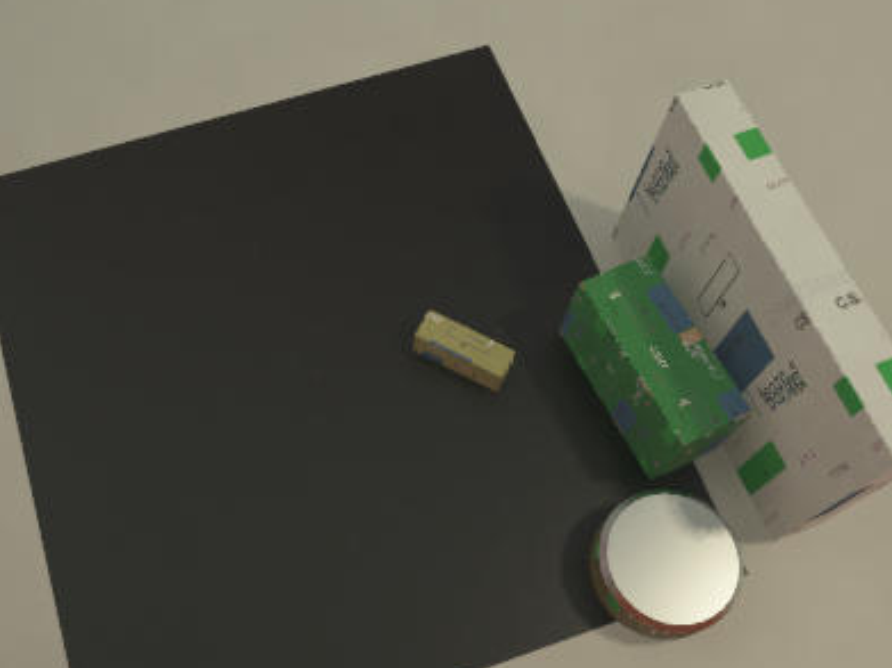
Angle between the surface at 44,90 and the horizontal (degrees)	0°
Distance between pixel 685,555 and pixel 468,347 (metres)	0.183 m
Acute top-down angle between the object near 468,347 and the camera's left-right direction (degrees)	27°
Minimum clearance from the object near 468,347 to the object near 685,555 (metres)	0.107 m
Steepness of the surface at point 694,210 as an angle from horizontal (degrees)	90°
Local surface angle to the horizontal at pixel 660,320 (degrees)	0°
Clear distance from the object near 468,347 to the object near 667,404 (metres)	0.042 m
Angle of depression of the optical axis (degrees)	65°
